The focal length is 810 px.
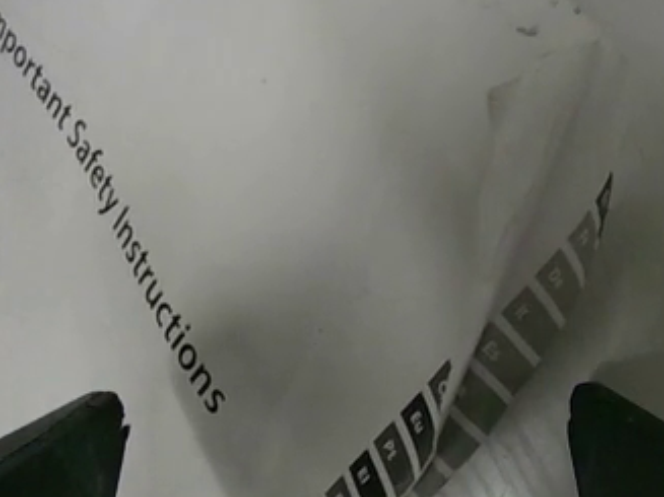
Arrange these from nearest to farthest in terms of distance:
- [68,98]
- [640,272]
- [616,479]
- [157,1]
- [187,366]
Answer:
[616,479] < [640,272] < [187,366] < [157,1] < [68,98]

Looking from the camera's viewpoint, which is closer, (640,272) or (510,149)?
(510,149)

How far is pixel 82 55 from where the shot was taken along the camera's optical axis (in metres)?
0.208

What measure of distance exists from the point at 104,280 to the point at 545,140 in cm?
12.2

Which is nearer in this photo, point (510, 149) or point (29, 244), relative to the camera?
point (510, 149)

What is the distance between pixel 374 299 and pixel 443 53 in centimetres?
4.2

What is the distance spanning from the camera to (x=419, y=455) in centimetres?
12.3

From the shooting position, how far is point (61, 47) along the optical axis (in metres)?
0.212

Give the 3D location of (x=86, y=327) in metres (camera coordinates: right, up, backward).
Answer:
(-0.062, -0.020, -0.206)

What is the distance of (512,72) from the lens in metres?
0.123

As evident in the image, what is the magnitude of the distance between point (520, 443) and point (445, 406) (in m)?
0.040

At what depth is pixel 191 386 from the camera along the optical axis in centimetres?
16.4

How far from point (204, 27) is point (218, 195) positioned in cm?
3.9

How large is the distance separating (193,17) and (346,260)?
0.073m

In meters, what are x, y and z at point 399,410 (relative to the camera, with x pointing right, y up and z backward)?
(0.011, -0.026, -0.128)

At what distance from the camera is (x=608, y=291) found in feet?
0.474

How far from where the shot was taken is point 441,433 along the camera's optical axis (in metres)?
0.122

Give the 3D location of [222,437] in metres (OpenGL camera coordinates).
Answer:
(-0.022, -0.038, -0.159)

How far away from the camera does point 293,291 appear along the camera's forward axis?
0.148 meters

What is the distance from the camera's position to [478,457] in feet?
0.518

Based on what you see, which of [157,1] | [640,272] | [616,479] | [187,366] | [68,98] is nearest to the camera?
[616,479]

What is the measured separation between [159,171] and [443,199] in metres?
0.076

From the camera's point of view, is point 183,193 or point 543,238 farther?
point 183,193
